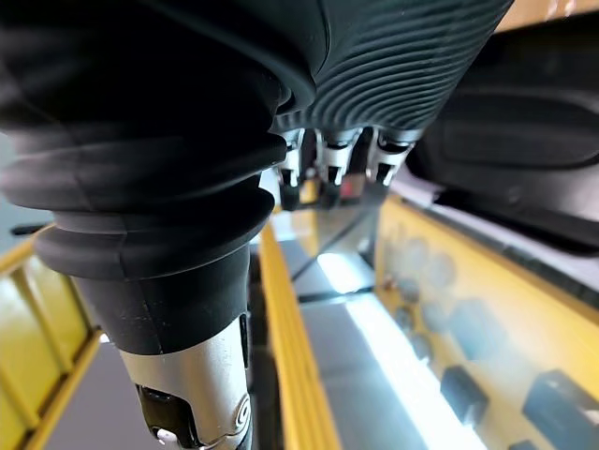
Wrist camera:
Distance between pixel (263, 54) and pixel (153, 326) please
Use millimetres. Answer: About 63 millimetres
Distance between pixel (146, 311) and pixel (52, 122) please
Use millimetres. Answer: About 42 millimetres
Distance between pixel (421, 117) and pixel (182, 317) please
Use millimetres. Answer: About 95 millimetres
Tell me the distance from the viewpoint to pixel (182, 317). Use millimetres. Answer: About 69 millimetres
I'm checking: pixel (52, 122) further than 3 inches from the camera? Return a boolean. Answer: False
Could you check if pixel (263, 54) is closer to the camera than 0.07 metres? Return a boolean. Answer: True
